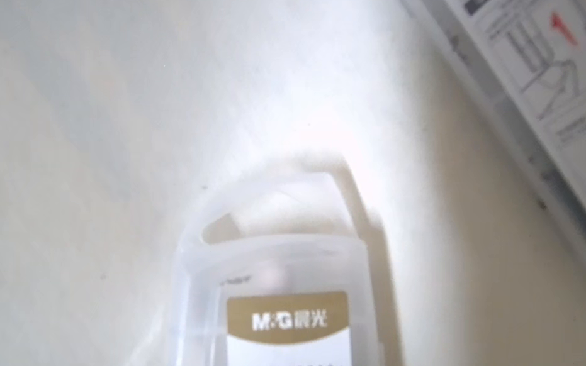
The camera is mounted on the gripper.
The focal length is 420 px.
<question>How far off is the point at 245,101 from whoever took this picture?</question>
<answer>approximately 9.8 cm</answer>
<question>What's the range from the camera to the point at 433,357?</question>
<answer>approximately 9.9 cm</answer>
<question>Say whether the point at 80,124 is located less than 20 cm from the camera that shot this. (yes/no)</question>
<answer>yes</answer>
